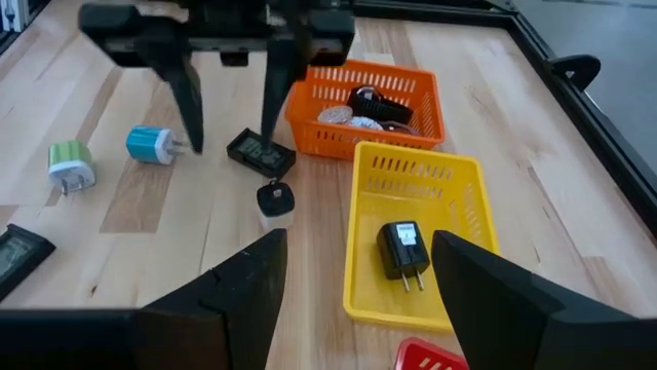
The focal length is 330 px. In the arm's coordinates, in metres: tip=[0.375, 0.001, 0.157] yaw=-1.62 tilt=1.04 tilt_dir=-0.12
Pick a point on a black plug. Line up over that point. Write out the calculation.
Black plug: at (404, 256)
Going straight down, the gripper lands at: (318, 358)
Offset right in the picture: about 0.064 m
Offset up in the picture: about 0.067 m
Picture right, in the arm's axes = (cos(yaw), sin(yaw)) = (cos(-1.62), sin(-1.62)) = (-0.049, -0.999)
Picture up, in the arm's axes = (-sin(yaw), cos(yaw)) = (0.999, -0.049)
Move = offset right * picture right + offset up * picture up = 0.064 * (-0.049, -0.999) + 0.067 * (0.999, -0.049) = (0.064, -0.067) m
Target = tip + move = (0.375, 0.001) + (0.064, -0.067) = (0.439, -0.066) m
Length of the move = sqrt(0.064^2 + (-0.067)^2) = 0.093 m
Already lined up (within 0.02 m)? 0.093 >= 0.02, so no
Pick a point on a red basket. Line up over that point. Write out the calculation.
Red basket: at (414, 347)
Going straight down, the gripper lands at: (318, 358)
Offset right in the picture: about 0.053 m
Offset up in the picture: about -0.004 m
Picture right, in the arm's axes = (cos(yaw), sin(yaw)) = (cos(-1.62), sin(-1.62)) = (-0.049, -0.999)
Picture up, in the arm's axes = (-sin(yaw), cos(yaw)) = (0.999, -0.049)
Move = offset right * picture right + offset up * picture up = 0.053 * (-0.049, -0.999) + (-0.004) * (0.999, -0.049) = (-0.007, -0.053) m
Target = tip + move = (0.375, 0.001) + (-0.007, -0.053) = (0.368, -0.052) m
Length of the move = sqrt((-0.007)^2 + (-0.053)^2) = 0.053 m
Already lined up (within 0.02 m)? 0.053 >= 0.02, so no
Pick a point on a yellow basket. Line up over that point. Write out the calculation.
Yellow basket: at (418, 185)
Going straight down, the gripper lands at: (318, 358)
Offset right in the picture: about 0.094 m
Offset up in the picture: about 0.152 m
Picture right, in the arm's axes = (cos(yaw), sin(yaw)) = (cos(-1.62), sin(-1.62)) = (-0.049, -0.999)
Picture up, in the arm's axes = (-sin(yaw), cos(yaw)) = (0.999, -0.049)
Move = offset right * picture right + offset up * picture up = 0.094 * (-0.049, -0.999) + 0.152 * (0.999, -0.049) = (0.147, -0.101) m
Target = tip + move = (0.375, 0.001) + (0.147, -0.101) = (0.522, -0.100) m
Length of the move = sqrt(0.147^2 + (-0.101)^2) = 0.178 m
Already lined up (within 0.02 m)? 0.178 >= 0.02, so no
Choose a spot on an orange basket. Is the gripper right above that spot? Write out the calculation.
Orange basket: at (407, 85)
Going straight down, the gripper lands at: (318, 358)
Offset right in the picture: about 0.093 m
Offset up in the picture: about 0.279 m
Picture right, in the arm's axes = (cos(yaw), sin(yaw)) = (cos(-1.62), sin(-1.62)) = (-0.049, -0.999)
Picture up, in the arm's axes = (-sin(yaw), cos(yaw)) = (0.999, -0.049)
Move = offset right * picture right + offset up * picture up = 0.093 * (-0.049, -0.999) + 0.279 * (0.999, -0.049) = (0.274, -0.107) m
Target = tip + move = (0.375, 0.001) + (0.274, -0.107) = (0.649, -0.106) m
Length of the move = sqrt(0.274^2 + (-0.107)^2) = 0.294 m
Lined up (within 0.02 m)? 0.294 >= 0.02, so no
